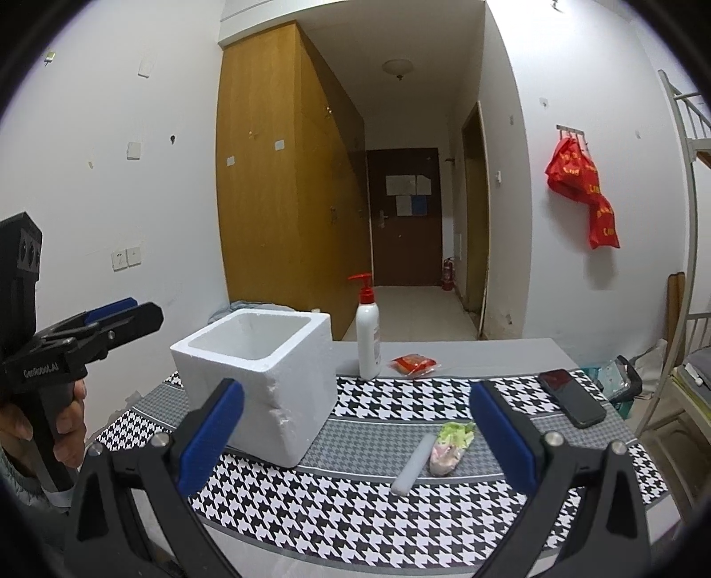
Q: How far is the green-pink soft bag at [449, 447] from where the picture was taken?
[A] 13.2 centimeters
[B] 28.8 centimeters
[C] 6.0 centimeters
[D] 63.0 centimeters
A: B
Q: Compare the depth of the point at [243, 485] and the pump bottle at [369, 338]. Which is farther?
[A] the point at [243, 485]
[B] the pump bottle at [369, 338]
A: B
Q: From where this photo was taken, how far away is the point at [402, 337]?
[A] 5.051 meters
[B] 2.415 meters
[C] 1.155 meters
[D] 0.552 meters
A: B
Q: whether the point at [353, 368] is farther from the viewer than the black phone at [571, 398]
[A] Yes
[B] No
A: A
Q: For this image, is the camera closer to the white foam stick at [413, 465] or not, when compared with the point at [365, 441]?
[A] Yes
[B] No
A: A
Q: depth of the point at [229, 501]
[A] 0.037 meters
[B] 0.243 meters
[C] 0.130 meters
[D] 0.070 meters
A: B
